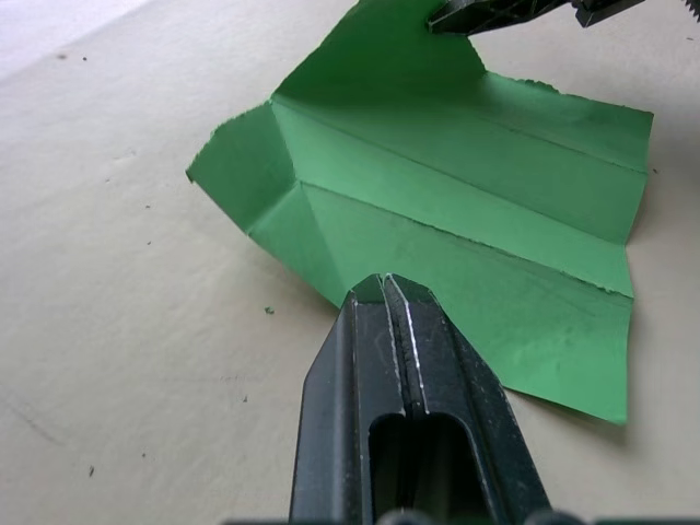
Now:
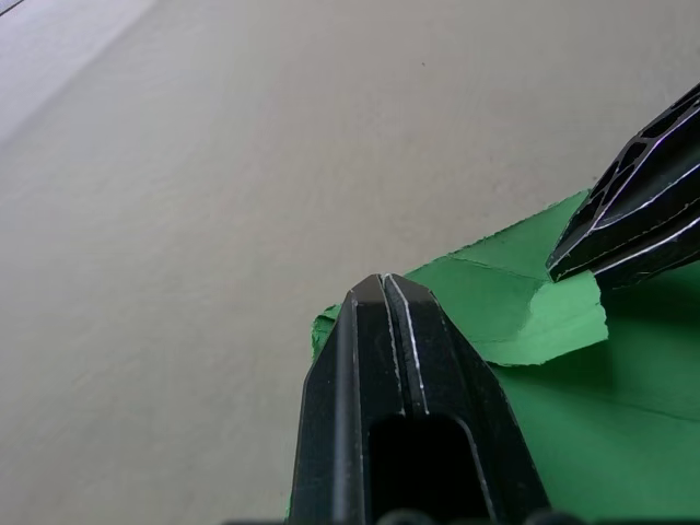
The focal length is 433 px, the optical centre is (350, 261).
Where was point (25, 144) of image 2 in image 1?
[169, 20]
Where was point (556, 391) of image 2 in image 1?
[459, 181]
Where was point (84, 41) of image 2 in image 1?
out of view
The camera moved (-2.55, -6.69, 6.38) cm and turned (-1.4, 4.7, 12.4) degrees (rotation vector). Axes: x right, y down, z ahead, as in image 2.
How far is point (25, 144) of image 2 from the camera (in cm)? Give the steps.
Same point in image 1: (169, 20)
Lens distortion: small
Corrected for the turn = (169, 20) rotated by (1.4, -4.7, -12.4) degrees = (71, 46)
Parallax in y = 46 − 144 = -98 px
Pixels from centre = 46 − 261 = -215 px
Depth = (focal length × move down − pixels from centre × move ahead) / parallax = (433 × (-6.69) − (-215) × 6.38) / (-98) = (-2896.77 − (-1371.7)) / (-98) = -1525.07 / (-98) = 15.6 cm
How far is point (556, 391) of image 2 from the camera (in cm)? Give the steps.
Same point in image 1: (459, 181)
Lens distortion: small
Corrected for the turn = (459, 181) rotated by (1.4, -4.7, -12.4) degrees = (402, 154)
Parallax in y = 154 − 391 = -237 px
Pixels from centre = 154 − 261 = -107 px
Depth = (focal length × move down − pixels from centre × move ahead) / parallax = (433 × (-6.69) − (-107) × 6.38) / (-237) = (-2896.77 − (-682.66)) / (-237) = -2214.11 / (-237) = 9.3 cm
